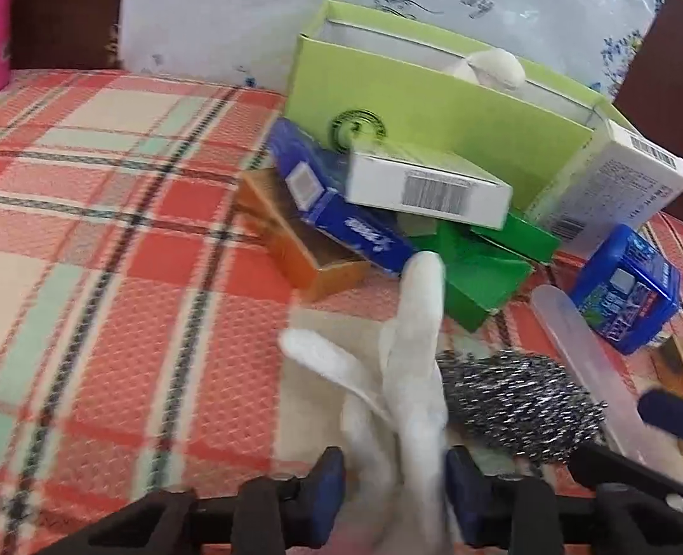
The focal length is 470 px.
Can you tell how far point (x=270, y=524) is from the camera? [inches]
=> about 2.9 in
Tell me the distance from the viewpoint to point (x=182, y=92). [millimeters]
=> about 364 mm
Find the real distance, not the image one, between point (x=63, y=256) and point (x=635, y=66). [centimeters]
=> about 49.9 cm
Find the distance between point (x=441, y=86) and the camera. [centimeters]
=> about 26.0 cm
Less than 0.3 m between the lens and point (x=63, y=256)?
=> yes
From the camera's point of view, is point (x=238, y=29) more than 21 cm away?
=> yes
